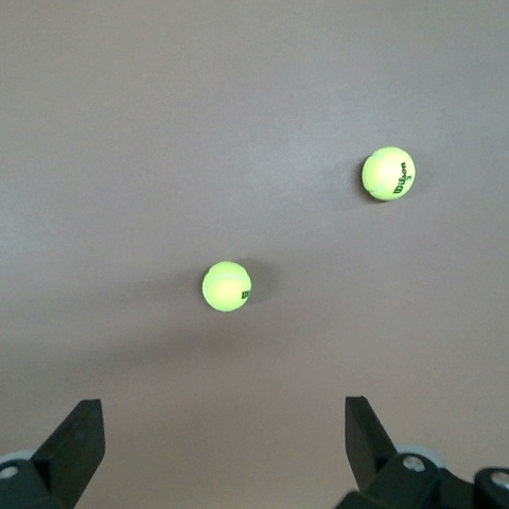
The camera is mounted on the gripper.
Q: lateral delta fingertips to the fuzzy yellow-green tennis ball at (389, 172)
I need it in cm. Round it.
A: 19 cm right
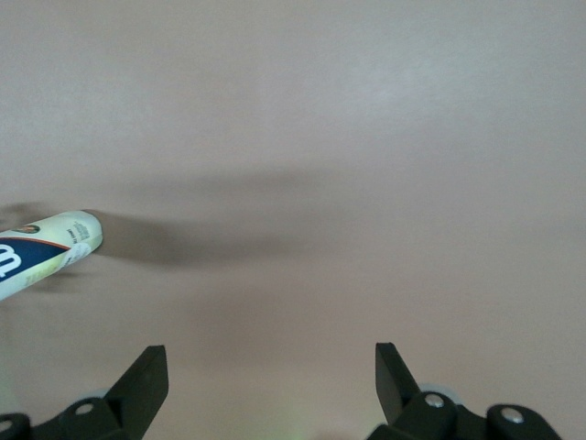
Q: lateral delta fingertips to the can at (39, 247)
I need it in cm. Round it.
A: 31 cm left
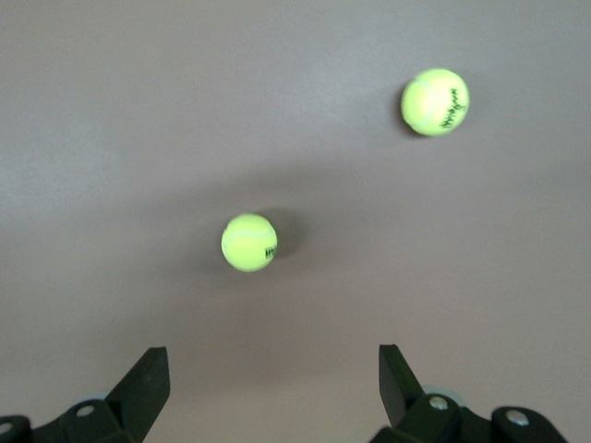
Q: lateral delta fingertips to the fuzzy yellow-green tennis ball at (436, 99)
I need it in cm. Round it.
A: 16 cm right
